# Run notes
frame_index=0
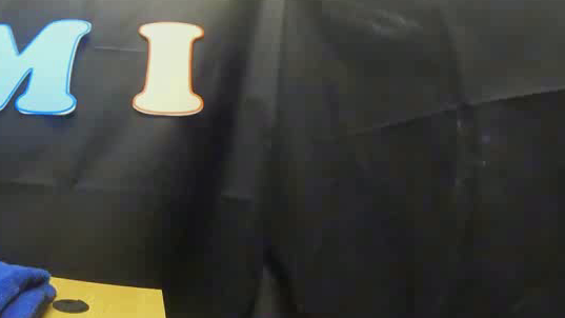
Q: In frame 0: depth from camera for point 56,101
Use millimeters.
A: about 613 mm
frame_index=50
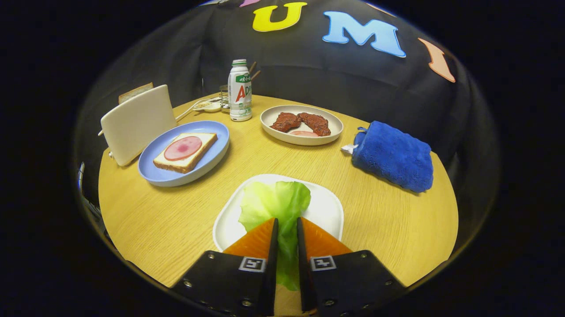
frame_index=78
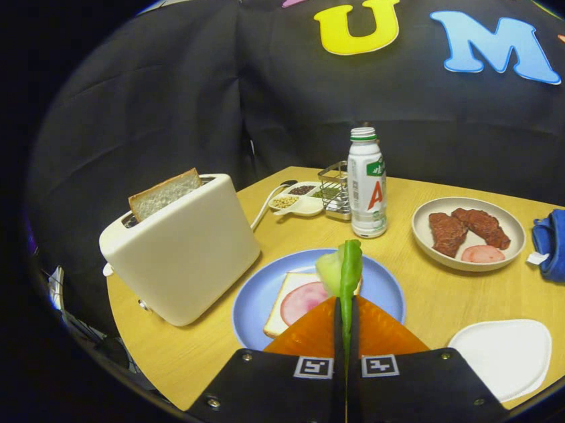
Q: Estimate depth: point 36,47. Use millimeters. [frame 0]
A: about 605 mm
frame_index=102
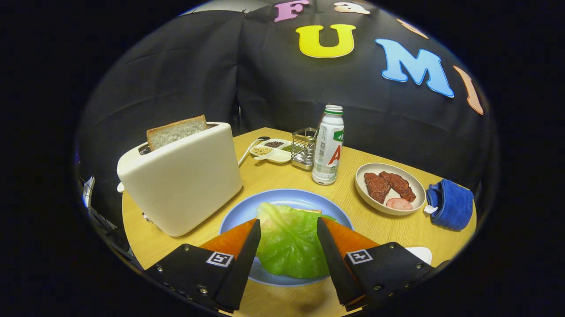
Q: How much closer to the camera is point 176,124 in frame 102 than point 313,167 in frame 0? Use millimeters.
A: 546 mm
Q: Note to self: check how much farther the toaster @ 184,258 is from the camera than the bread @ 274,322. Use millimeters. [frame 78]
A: about 37 mm
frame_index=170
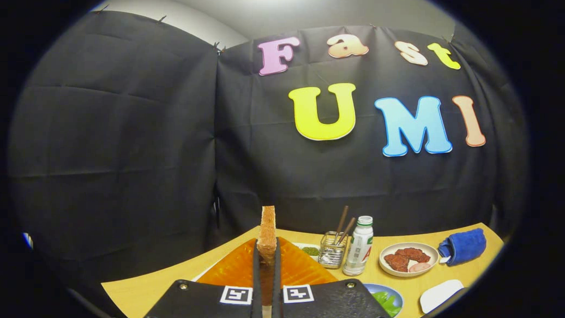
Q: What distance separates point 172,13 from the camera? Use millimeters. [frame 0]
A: about 782 mm
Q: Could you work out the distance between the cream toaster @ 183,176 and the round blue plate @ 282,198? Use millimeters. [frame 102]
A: about 179 mm
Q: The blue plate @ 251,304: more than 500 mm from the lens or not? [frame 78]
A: no
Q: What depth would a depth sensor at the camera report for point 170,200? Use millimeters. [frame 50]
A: about 155 mm
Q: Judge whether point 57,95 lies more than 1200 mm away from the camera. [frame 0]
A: no
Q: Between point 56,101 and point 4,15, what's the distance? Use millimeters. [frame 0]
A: about 348 mm
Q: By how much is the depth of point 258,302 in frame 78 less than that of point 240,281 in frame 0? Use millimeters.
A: 492 mm
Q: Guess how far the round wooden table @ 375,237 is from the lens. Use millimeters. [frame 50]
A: about 127 mm
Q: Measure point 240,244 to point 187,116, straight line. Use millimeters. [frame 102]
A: about 844 mm
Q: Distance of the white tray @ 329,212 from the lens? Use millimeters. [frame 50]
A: about 159 mm
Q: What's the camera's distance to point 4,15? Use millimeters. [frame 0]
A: about 576 mm
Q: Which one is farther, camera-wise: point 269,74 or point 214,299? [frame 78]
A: point 269,74
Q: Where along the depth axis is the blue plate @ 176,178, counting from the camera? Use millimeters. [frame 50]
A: about 151 mm
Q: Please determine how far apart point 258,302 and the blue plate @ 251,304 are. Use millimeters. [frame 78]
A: about 10 mm
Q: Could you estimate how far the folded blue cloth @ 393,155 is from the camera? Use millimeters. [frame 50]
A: about 197 mm
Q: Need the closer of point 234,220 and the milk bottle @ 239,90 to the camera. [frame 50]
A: point 234,220
